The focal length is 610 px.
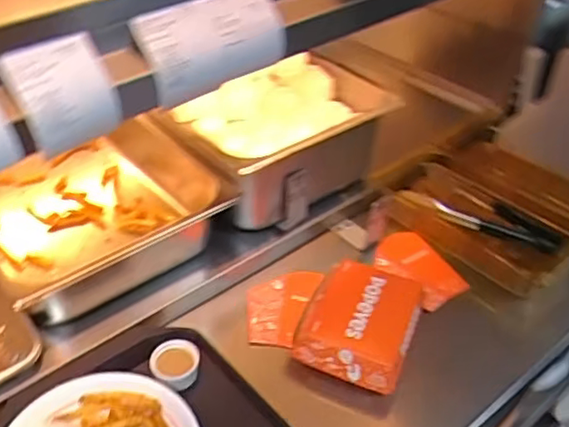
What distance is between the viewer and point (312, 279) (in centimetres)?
92.1

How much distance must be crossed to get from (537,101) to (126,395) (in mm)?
822

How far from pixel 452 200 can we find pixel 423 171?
0.070 meters

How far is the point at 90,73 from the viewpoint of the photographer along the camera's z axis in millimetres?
536

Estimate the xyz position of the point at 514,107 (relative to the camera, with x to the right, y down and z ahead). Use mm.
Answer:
(417, -192, 1141)

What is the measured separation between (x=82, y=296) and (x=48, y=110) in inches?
12.95

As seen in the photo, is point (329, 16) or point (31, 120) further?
point (329, 16)

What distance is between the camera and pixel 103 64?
1.792ft

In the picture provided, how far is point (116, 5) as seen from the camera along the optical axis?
1.806ft

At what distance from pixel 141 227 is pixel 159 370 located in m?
0.238

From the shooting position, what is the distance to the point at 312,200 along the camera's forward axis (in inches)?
37.68

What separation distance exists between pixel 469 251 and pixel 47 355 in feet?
2.042

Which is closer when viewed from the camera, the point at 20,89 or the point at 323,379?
the point at 20,89

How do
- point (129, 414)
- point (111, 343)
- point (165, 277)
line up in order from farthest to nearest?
point (165, 277)
point (111, 343)
point (129, 414)

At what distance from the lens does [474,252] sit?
953 millimetres

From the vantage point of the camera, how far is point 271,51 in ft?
2.145

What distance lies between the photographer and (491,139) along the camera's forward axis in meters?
1.162

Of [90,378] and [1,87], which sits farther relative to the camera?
[90,378]

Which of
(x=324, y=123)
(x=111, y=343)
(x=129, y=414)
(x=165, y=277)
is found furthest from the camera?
(x=324, y=123)

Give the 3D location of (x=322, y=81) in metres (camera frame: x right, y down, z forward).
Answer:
(0.064, -0.223, 1.045)

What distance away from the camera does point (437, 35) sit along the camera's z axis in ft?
4.786

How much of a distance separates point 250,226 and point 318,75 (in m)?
0.308

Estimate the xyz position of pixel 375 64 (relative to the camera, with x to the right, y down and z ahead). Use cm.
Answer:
(21.1, -34.5, 143.7)
